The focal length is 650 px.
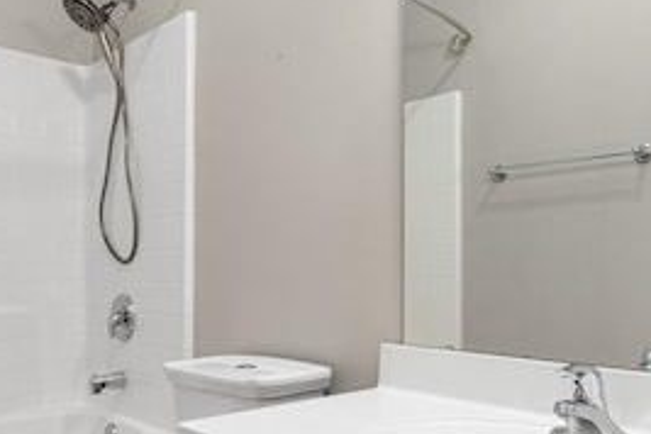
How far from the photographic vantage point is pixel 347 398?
1.29 m

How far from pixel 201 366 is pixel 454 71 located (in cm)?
90

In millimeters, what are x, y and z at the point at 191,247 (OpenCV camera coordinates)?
(-433, 105, 2061)

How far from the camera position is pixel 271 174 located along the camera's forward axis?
5.90 ft

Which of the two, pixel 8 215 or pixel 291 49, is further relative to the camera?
pixel 8 215

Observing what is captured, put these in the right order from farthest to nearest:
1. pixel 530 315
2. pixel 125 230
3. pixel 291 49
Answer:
pixel 125 230
pixel 291 49
pixel 530 315

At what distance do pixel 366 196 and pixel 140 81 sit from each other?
1.17 meters

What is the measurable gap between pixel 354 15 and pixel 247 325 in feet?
2.81

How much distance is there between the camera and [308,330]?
1.66 meters

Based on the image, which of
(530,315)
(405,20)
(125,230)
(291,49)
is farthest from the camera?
(125,230)

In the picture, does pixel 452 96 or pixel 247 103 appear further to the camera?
pixel 247 103

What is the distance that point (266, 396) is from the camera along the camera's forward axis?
1436mm

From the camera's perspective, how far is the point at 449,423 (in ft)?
3.69

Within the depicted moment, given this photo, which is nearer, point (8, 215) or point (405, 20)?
point (405, 20)

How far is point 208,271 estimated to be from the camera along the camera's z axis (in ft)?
6.56

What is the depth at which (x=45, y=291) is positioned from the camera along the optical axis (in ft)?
8.13

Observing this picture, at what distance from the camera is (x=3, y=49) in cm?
247

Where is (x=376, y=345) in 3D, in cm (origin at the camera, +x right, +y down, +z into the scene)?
(11, 30, 149)

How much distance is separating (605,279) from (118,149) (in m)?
1.82

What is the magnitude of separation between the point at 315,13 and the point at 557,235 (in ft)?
2.79

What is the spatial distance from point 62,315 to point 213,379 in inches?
51.1

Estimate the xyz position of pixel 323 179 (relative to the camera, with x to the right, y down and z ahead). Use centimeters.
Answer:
(-1, -9, 166)

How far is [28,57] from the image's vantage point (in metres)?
2.53
